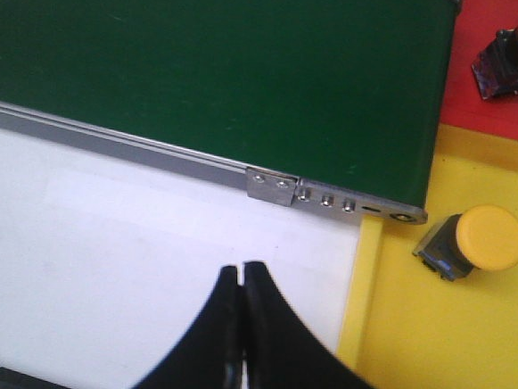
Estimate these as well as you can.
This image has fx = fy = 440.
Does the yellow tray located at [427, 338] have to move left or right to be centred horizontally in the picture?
left

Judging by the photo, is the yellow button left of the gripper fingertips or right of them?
right

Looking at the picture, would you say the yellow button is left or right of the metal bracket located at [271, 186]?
right

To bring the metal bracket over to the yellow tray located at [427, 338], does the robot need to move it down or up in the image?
down

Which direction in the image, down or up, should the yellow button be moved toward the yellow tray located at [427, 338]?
down

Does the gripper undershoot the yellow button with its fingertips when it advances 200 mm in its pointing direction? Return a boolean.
false

